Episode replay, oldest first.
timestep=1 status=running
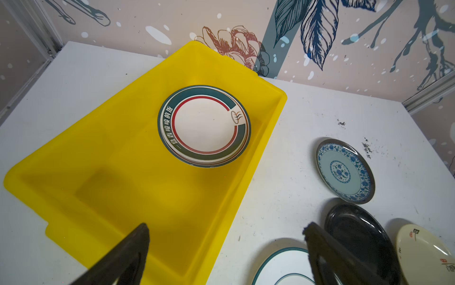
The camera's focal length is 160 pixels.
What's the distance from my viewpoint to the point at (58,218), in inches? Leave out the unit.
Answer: 6.6
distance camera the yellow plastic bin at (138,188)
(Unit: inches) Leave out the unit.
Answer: 11.0
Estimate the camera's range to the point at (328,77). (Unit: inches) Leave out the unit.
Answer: 21.4
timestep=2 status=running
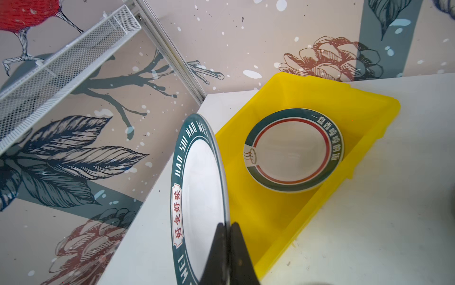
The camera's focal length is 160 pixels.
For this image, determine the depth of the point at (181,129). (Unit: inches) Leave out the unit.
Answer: 7.5
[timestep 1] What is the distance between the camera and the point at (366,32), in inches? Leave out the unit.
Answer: 17.2
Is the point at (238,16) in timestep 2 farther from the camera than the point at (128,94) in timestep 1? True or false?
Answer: True
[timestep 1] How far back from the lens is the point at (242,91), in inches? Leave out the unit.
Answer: 15.3
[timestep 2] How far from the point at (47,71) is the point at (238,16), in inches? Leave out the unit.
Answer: 17.7
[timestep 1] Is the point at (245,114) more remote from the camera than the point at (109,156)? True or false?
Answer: True
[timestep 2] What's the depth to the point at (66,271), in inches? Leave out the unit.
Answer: 16.6
